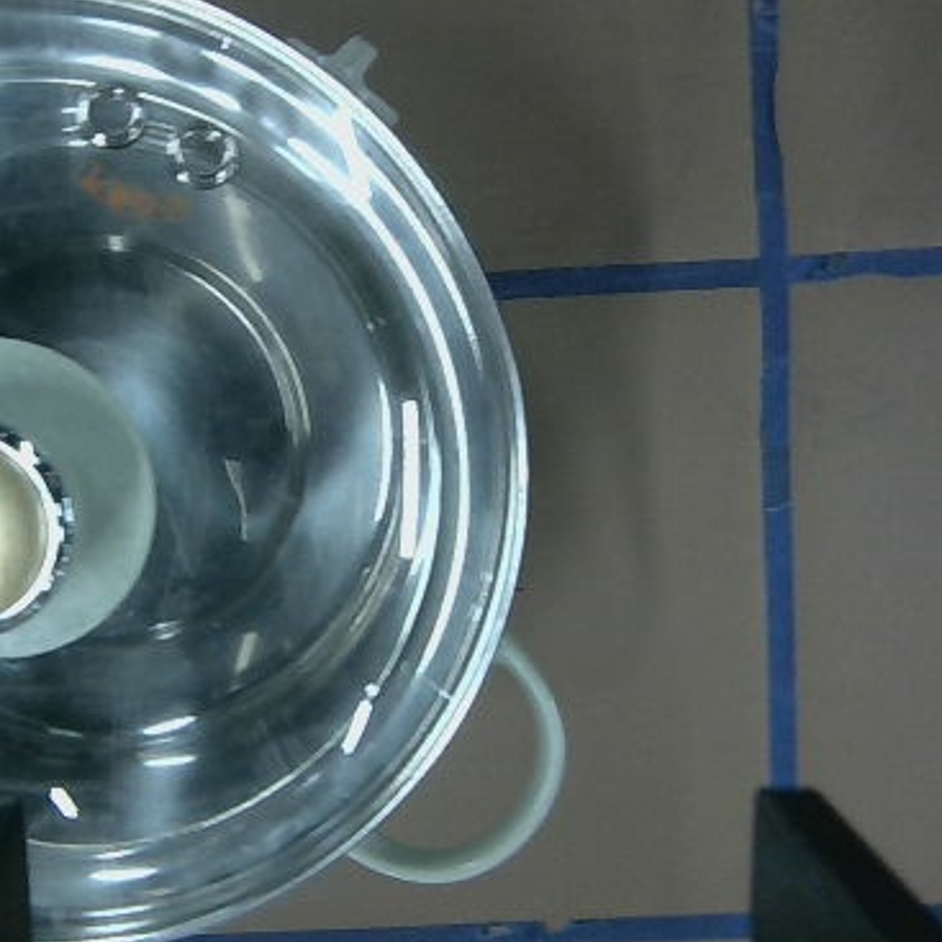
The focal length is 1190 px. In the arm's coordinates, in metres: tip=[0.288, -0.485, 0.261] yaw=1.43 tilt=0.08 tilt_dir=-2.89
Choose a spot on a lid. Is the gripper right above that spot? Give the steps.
Lid: pixel (26, 409)
Where the gripper would land: (356, 566)
Gap right in the image ≈ -0.068 m
Gap up in the image ≈ 0.054 m
Image right, in the arm's axes = (cos(yaw), sin(yaw)) = (cos(1.43), sin(1.43)) = (0.140, 0.990)
Image up, in the arm's axes = (-sin(yaw), cos(yaw)) = (-0.990, 0.140)
Move = gap right × image right + gap up × image up = -0.068 × (0.140, 0.990) + 0.054 × (-0.990, 0.140) = (-0.063, -0.060) m
New position = tip + move = (0.288, -0.485) + (-0.063, -0.060) = (0.225, -0.545) m
Distance to move = √((-0.063)² + (-0.060)²) = 0.087 m
Lined up (within 0.02 m)? 0.087 ≥ 0.02, so no
